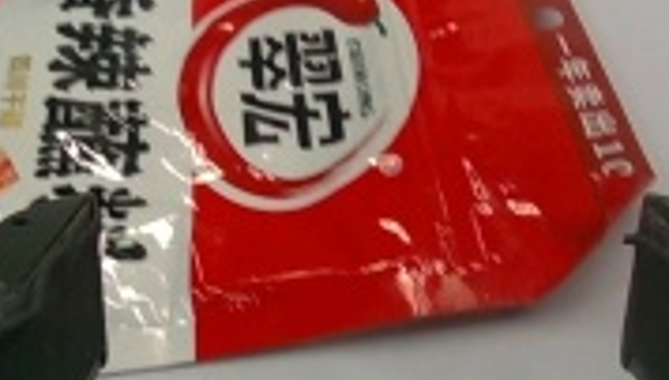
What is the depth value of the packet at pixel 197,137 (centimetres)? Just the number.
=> 20.6
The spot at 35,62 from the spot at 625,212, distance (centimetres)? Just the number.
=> 15.6
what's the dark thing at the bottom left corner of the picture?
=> a black gripper finger
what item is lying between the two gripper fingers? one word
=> packet
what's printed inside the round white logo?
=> black chinese characters
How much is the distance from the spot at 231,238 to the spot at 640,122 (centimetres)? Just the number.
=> 10.7
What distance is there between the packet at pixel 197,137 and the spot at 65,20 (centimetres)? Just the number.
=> 6.1
